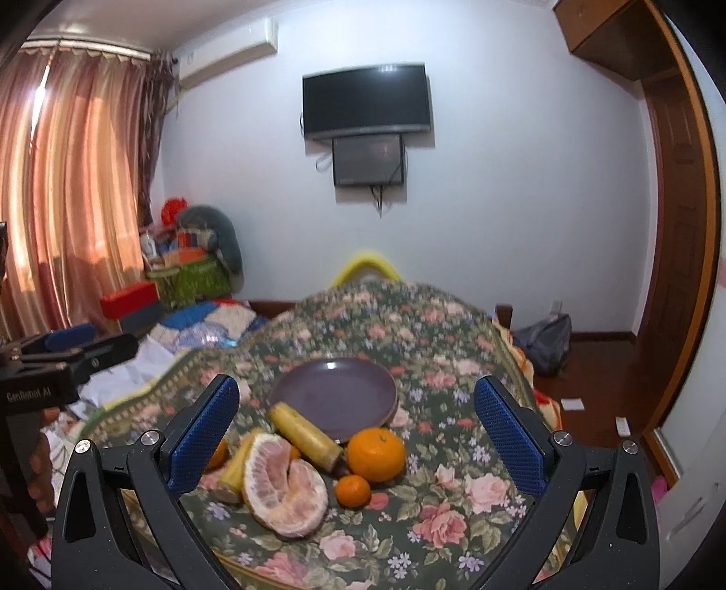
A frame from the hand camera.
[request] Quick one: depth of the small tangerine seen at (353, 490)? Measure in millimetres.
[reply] Roughly 239 millimetres.
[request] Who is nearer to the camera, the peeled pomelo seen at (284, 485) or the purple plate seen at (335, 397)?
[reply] The peeled pomelo.
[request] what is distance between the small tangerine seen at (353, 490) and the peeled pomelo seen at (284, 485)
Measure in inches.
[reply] Roughly 2.9 inches.
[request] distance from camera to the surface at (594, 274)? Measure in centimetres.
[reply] Roughly 135.5 centimetres.
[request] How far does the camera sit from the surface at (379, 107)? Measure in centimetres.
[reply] Roughly 127.8 centimetres.
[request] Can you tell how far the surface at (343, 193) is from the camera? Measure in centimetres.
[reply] Roughly 156.9 centimetres.
